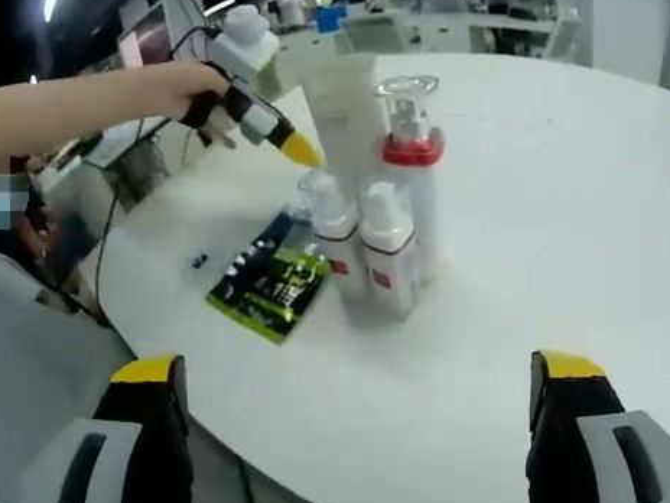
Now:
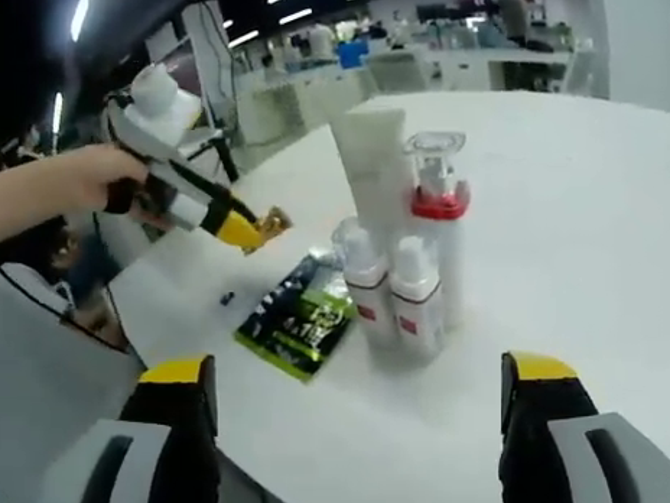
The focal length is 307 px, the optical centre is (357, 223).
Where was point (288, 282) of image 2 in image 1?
[260, 241]
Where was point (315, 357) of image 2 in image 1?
[288, 317]
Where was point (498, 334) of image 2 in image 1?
[477, 290]
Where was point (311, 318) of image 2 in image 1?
[283, 277]
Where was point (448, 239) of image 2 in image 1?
[421, 186]
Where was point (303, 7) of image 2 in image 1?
out of view
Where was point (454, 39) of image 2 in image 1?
[434, 4]
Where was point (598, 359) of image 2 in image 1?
[582, 319]
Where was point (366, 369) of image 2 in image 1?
[339, 327]
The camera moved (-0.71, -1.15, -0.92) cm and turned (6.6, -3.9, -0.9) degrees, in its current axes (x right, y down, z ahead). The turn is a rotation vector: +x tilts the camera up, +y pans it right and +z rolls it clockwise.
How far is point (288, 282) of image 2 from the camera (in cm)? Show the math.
Same point in image 1: (260, 241)
Lens distortion: small
Without the rotation = (260, 241) rotated by (-6.6, 3.9, 0.9) degrees = (281, 275)
Shift in x = 281 − 288 = -7 px, too small to triangulate
Depth by eye ≈ 35.6 cm
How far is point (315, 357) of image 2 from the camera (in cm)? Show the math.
Same point in image 1: (288, 317)
Lens distortion: too large to triangulate
Depth by eye ≈ 25.9 cm
